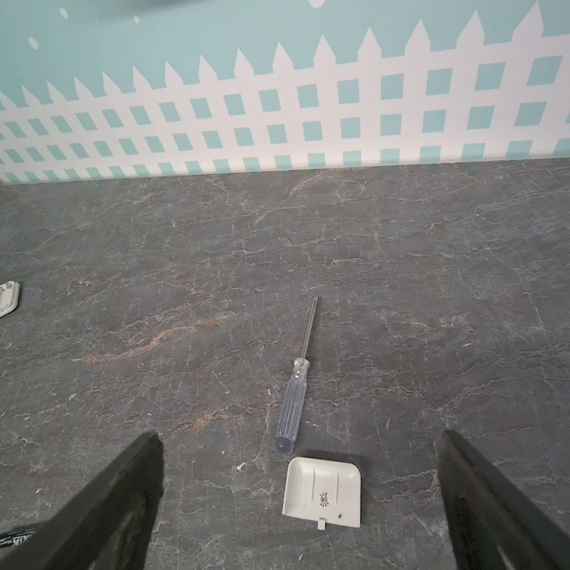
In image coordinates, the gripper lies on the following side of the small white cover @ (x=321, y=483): left.
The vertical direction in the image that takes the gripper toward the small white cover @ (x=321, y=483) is down.
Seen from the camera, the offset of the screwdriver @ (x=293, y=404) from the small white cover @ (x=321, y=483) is 2.2 cm to the left, 4.0 cm up and 3.8 cm forward.
